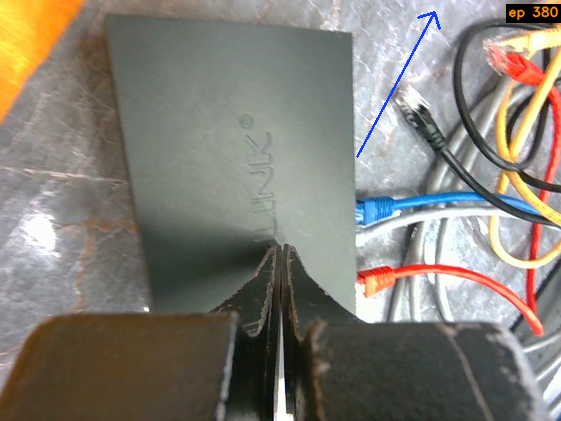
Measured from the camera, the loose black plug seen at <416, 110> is 20.8 cm away.
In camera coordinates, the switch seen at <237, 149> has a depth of 13.6 cm.
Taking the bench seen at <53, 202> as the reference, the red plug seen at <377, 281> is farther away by 6.4 cm.
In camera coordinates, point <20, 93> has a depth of 12.1 cm.
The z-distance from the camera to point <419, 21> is 19.9 cm.
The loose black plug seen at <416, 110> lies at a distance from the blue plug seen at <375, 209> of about 7.1 cm.
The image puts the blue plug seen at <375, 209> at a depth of 18.6 cm.
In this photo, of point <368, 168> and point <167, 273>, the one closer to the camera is point <167, 273>.
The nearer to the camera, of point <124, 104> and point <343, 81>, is point <124, 104>.
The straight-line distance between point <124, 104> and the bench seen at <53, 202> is 5.1 cm.
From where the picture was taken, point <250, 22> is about 15.4 cm away.
